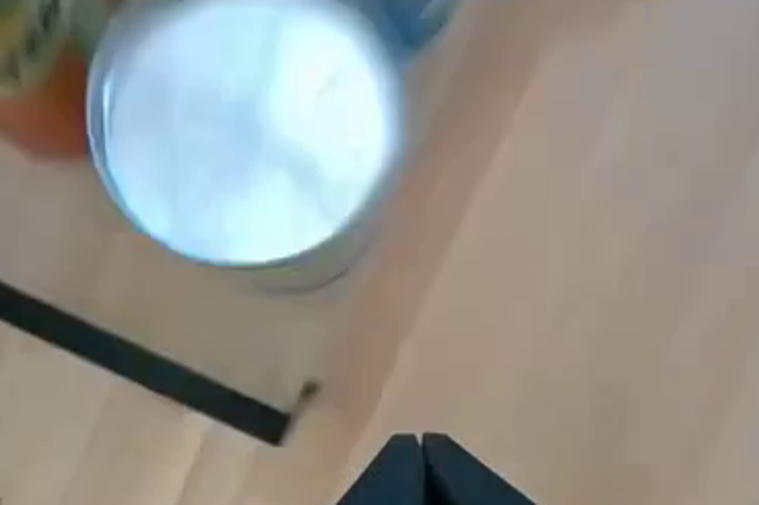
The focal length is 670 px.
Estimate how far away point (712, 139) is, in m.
0.390
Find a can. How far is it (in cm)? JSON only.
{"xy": [246, 91], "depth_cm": 14.0}
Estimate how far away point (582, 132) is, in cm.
38.9
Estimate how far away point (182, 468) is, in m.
0.389
